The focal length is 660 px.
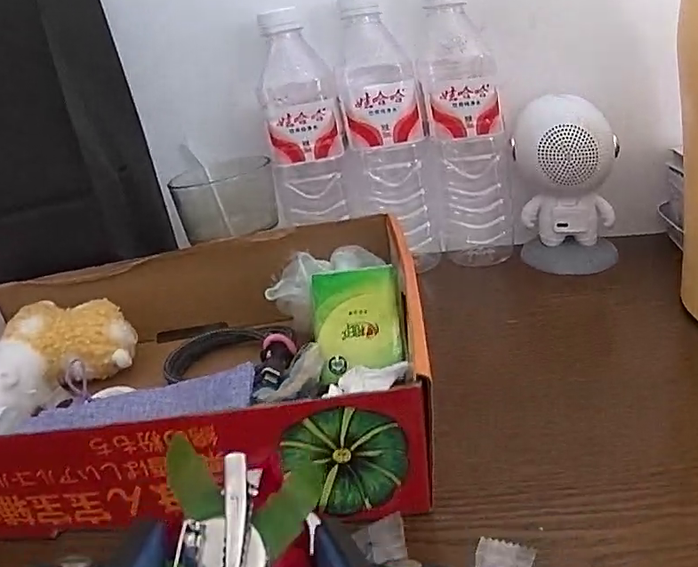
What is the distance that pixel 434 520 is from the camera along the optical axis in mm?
280

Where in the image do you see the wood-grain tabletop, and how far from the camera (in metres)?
[637, 449], 0.301 metres

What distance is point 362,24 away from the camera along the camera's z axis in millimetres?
479

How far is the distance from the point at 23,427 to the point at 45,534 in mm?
76

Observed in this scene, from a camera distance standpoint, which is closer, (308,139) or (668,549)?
(668,549)

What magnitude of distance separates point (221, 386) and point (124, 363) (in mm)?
100

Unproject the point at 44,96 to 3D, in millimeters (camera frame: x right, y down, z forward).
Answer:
(-214, -143, 432)

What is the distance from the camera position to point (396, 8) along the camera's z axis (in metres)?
0.491

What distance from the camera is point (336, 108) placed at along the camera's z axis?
0.500m

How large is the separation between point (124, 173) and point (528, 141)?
317 mm

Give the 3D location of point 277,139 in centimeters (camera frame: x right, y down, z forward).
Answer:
(-5.2, -11.1, 49.9)

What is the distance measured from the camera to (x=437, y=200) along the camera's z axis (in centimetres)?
51.7

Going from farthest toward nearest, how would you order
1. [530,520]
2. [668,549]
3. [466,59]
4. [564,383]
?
[466,59]
[564,383]
[530,520]
[668,549]

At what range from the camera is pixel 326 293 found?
0.382 metres

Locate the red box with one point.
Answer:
[77, 493]

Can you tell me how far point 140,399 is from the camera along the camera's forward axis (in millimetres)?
374

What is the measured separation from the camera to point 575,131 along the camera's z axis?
0.461 m

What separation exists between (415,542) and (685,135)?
0.307 metres

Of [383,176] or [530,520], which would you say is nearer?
[530,520]
